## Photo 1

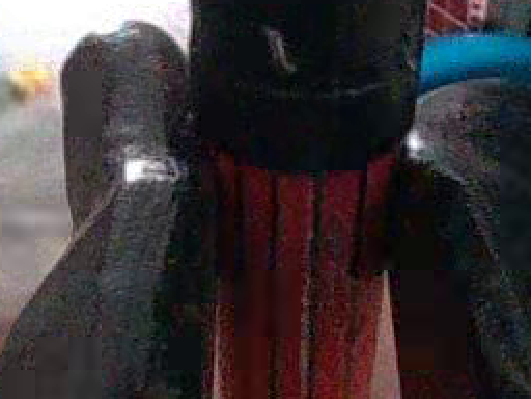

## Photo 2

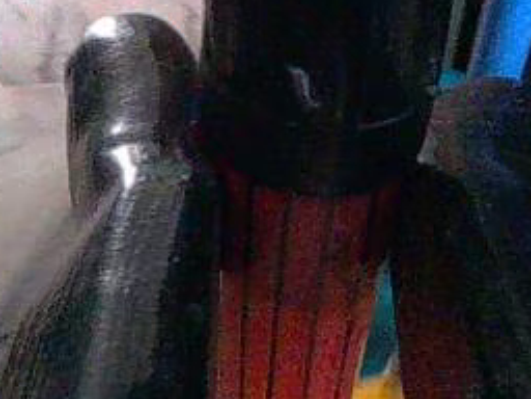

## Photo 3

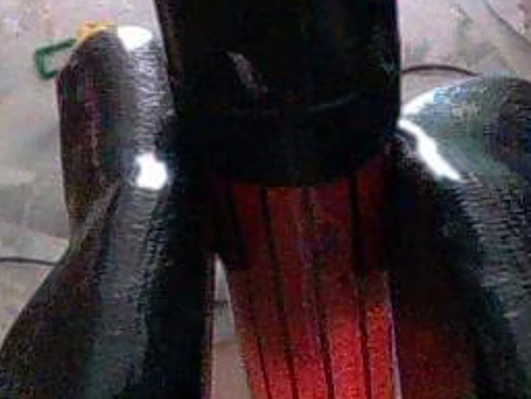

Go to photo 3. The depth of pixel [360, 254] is 9.0 cm.
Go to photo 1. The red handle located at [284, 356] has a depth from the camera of 10.2 cm.
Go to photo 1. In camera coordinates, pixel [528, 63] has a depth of 117.8 cm.
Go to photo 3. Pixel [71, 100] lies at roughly 9.5 cm from the camera.
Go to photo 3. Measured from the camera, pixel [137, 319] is 6.6 cm away.
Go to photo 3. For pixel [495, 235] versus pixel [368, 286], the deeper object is pixel [368, 286].
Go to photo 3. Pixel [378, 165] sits 9.0 cm from the camera.
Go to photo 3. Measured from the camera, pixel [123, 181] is 7.8 cm away.
